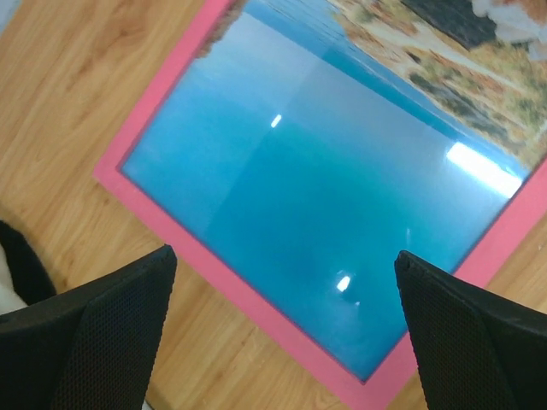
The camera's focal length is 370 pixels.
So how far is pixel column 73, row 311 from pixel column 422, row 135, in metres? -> 0.270 m
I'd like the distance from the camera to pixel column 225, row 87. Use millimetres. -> 342 mm
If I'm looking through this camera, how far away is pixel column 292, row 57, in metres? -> 0.324 m
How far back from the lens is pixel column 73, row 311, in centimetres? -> 8.6 cm
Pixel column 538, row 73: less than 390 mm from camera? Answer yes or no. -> Yes
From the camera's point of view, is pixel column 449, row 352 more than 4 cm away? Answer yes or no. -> Yes
